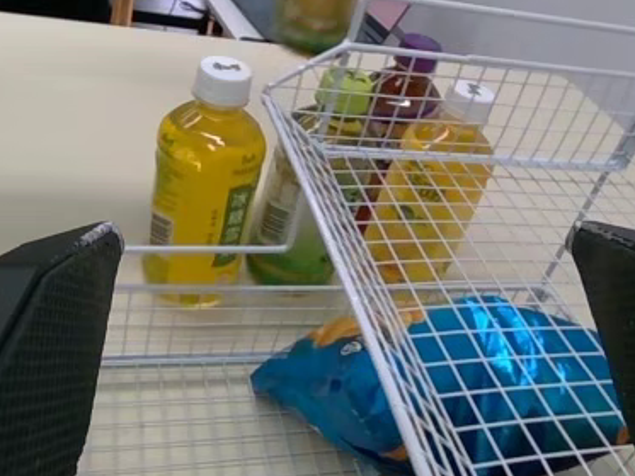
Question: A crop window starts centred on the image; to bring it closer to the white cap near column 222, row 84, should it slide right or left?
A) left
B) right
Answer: A

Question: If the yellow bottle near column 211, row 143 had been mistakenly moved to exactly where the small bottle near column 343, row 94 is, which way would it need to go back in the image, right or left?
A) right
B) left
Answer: B

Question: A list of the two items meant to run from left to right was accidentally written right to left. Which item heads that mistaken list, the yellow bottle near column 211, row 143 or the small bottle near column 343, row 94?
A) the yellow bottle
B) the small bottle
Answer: B

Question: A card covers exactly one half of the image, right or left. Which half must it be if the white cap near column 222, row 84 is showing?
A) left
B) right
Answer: B

